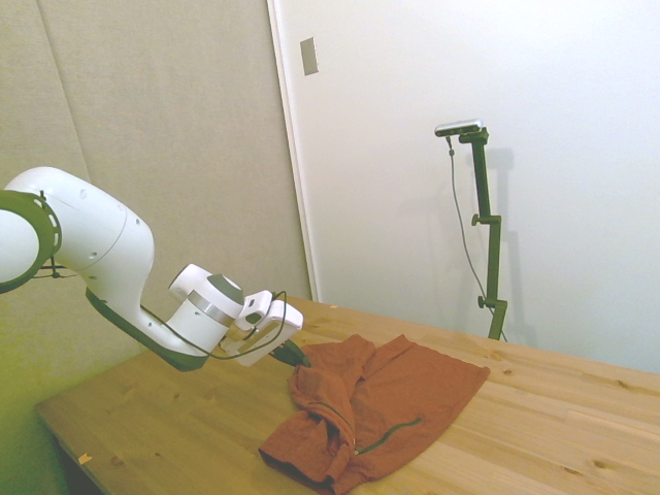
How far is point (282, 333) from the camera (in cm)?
84.9
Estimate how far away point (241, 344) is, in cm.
88.6
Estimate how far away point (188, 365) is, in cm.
70.0
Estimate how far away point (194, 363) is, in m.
0.707
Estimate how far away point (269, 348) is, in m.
0.878
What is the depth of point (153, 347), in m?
0.658
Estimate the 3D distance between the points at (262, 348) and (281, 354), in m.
0.045
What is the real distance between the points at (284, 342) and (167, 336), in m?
0.268
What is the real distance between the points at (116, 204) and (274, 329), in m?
0.413
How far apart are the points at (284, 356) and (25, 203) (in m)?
0.603
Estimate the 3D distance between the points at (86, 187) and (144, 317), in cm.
22.2
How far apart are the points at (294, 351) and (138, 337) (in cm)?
34.9
